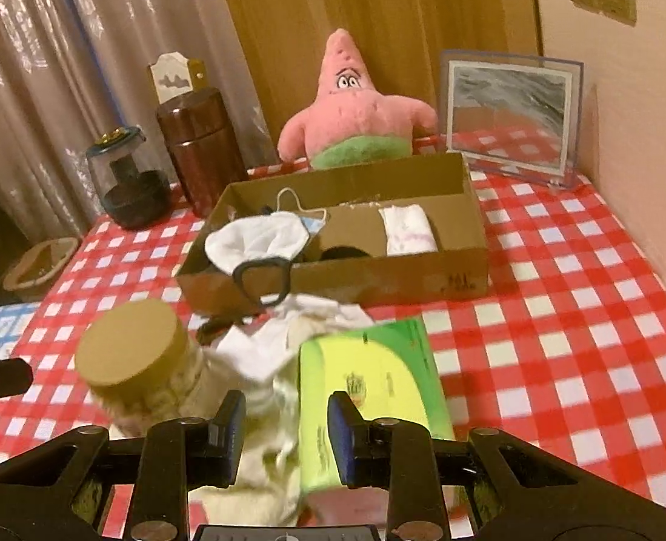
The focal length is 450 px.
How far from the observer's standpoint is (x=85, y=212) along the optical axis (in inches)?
76.05

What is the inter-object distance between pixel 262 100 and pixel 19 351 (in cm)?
57.6

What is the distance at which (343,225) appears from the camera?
0.607 meters

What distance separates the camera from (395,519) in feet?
0.194

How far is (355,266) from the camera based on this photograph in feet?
1.464

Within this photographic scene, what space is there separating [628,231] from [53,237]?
2372 mm

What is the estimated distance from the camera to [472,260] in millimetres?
426

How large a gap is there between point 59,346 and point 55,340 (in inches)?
0.87

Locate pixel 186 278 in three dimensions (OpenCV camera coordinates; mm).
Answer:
(-163, 8, 488)

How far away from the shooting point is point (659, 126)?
37.2cm

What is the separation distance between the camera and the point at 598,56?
1.538 ft

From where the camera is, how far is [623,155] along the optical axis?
47.2 cm

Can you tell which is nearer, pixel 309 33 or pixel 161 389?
pixel 161 389

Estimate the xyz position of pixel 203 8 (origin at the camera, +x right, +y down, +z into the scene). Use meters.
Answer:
(-0.439, -0.949, 1.387)

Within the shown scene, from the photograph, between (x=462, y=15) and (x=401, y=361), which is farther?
(x=462, y=15)

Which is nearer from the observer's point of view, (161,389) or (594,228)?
(161,389)

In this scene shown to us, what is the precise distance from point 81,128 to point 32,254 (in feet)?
2.599

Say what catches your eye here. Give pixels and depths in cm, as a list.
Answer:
- pink plush star [357, 117]: 61.2 cm
- jar [142, 359]: 29.6 cm
- green packet [372, 377]: 30.3 cm
